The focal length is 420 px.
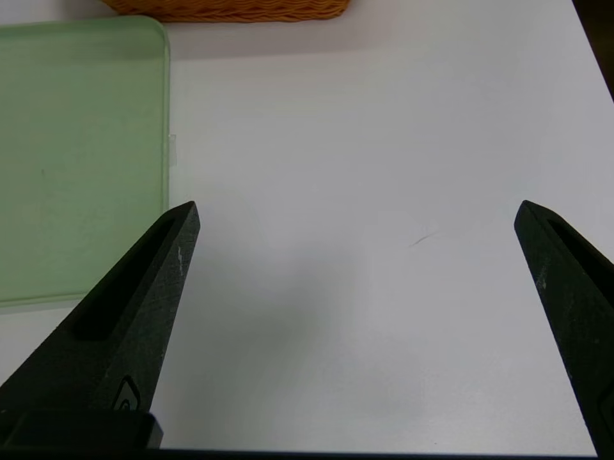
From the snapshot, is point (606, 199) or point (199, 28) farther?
point (199, 28)

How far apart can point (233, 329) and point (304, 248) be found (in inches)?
3.17

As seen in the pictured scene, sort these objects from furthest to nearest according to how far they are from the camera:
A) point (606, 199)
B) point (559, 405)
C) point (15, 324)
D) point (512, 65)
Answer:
point (512, 65) > point (606, 199) > point (15, 324) > point (559, 405)

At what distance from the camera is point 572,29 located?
1.309 feet

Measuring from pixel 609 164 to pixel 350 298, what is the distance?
255mm

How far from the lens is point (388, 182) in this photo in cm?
34.5

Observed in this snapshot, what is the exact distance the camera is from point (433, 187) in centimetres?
34.3

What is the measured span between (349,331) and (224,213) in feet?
0.45

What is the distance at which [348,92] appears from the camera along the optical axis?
1.237ft

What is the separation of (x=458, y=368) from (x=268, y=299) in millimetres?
147

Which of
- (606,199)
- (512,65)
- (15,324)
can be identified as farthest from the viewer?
(512,65)

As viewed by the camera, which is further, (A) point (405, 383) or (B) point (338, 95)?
(B) point (338, 95)

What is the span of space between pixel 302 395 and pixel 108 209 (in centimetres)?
21.2

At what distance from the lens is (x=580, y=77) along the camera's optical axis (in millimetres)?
379

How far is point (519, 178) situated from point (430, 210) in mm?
84

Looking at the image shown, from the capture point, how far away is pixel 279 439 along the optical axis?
0.28m

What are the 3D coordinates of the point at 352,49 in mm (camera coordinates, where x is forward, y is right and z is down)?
(394, 44, -172)

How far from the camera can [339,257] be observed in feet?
1.06

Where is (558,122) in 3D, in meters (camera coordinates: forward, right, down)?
(0.362, 0.224, -0.096)

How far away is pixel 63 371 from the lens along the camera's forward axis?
67mm

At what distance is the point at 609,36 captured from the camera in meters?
1.47

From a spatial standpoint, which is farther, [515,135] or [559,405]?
[515,135]

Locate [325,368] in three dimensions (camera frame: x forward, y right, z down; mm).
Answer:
(296, 13, 100)
